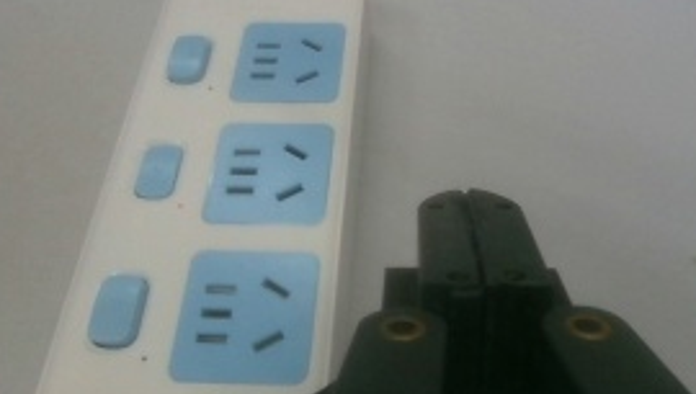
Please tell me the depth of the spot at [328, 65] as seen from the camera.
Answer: about 18.2cm
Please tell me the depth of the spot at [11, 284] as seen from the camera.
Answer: about 18.9cm
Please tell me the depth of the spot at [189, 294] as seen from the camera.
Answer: about 15.0cm
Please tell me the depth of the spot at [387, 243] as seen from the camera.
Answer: about 18.2cm
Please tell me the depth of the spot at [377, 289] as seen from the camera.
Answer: about 17.5cm
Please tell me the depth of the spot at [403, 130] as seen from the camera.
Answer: about 20.3cm
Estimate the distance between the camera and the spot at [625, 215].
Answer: about 17.8cm
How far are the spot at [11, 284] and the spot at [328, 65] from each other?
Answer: about 12.2cm
